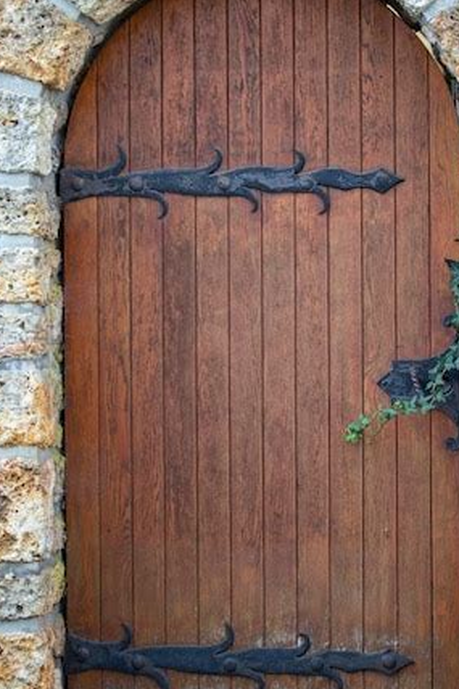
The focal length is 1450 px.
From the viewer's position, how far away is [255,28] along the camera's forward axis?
428cm

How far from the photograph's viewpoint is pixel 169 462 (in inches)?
171

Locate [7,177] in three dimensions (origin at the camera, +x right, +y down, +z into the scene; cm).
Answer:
(-64, -48, 415)

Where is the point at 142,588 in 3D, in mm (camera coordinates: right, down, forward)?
(-261, 732, 4354)

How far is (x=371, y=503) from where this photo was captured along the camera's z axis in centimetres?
426

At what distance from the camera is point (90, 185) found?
4.32 m

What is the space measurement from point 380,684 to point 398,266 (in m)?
1.24

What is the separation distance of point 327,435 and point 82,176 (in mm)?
1062

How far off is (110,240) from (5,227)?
1.15 feet

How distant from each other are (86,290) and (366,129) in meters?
0.96

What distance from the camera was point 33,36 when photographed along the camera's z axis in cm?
413

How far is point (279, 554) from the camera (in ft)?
14.1

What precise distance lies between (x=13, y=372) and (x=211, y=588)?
2.89 ft

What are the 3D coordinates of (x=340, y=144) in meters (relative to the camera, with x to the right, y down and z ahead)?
(0.33, -0.59, 4.25)

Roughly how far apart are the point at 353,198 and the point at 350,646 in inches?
52.0

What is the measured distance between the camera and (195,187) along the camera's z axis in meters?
4.29

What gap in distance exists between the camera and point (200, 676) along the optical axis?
171 inches

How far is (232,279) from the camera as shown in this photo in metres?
4.29
